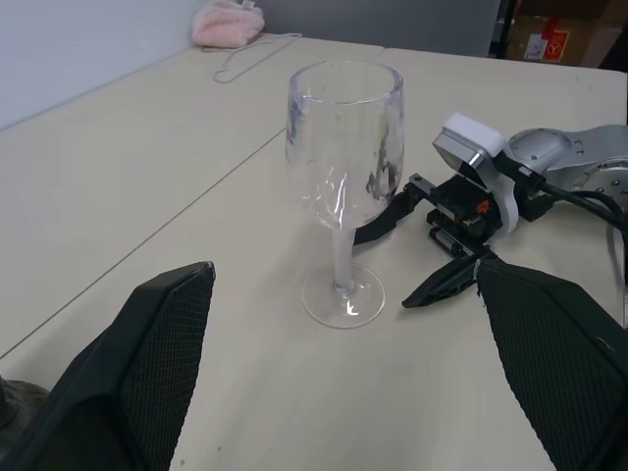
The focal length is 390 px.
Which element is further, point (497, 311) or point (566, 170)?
point (566, 170)

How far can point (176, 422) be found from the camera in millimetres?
76

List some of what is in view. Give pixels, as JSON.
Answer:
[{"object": "glass", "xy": [342, 187]}]

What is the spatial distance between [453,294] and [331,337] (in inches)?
3.92

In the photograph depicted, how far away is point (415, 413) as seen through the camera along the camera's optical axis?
23.7 centimetres

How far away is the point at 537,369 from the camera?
0.252ft

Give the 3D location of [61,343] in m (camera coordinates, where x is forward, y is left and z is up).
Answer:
(0.289, 0.191, -0.079)

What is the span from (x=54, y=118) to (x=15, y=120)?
52 millimetres

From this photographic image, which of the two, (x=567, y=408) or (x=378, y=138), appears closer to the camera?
(x=567, y=408)

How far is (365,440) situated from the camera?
0.23 meters

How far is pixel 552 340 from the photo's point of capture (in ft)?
0.24

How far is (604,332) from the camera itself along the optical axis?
2.52 inches

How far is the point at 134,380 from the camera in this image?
60mm

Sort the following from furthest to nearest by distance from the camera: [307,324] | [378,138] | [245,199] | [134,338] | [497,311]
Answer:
[245,199] → [307,324] → [378,138] → [497,311] → [134,338]

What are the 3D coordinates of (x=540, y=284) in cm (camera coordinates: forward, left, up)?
(7.7, -4.5, -0.9)

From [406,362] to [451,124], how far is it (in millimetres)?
175

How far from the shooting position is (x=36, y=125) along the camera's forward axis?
56.7 centimetres

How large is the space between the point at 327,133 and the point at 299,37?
2.354 feet
